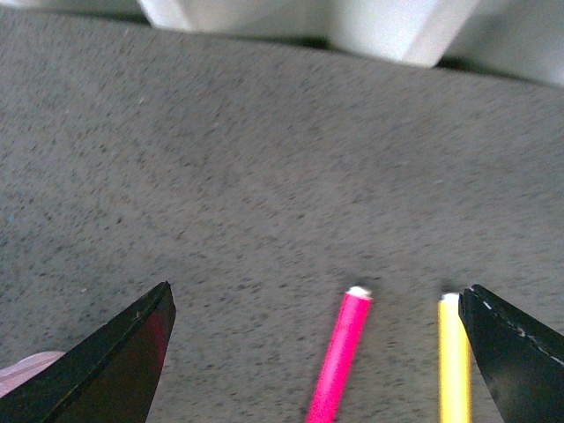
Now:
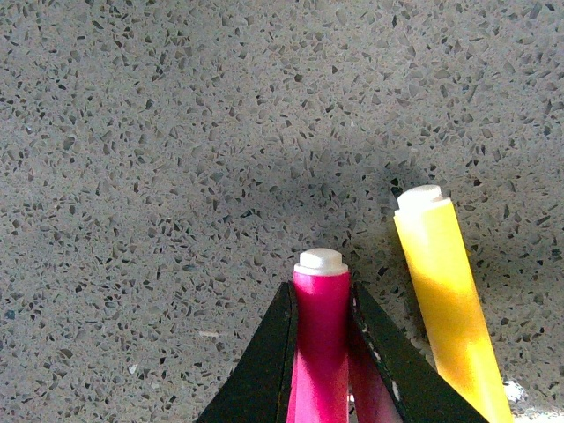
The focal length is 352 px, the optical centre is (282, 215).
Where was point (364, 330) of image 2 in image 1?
on the gripper
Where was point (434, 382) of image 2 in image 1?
on the gripper
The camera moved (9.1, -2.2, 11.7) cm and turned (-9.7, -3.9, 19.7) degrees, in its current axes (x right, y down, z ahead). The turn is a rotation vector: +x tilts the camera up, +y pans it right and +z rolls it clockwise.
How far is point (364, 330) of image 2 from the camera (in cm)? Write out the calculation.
Same point in image 1: it moves with the camera, so can't triangulate
Depth ≈ 7.8 cm
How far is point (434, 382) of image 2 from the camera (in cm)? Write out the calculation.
Same point in image 1: it moves with the camera, so can't triangulate
Depth ≈ 6.3 cm
